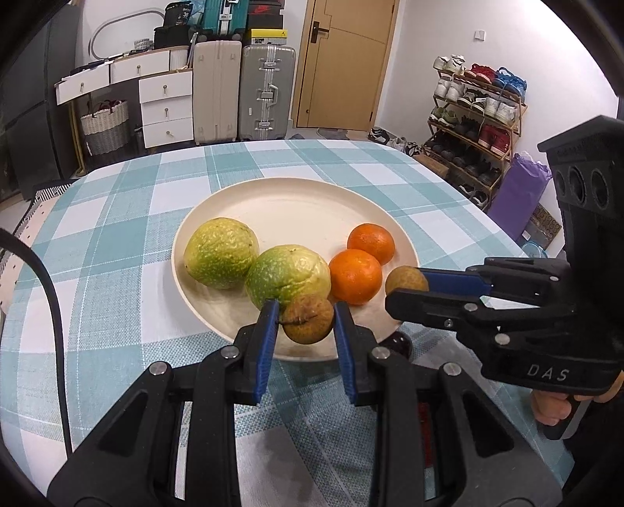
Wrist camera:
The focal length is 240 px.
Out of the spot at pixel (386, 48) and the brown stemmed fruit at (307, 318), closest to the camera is the brown stemmed fruit at (307, 318).
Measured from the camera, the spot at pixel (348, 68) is 2179 mm away.
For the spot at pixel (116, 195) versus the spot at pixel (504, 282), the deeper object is the spot at pixel (116, 195).
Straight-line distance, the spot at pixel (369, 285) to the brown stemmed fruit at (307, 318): 83 mm.
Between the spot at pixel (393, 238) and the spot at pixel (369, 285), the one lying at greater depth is the spot at pixel (393, 238).
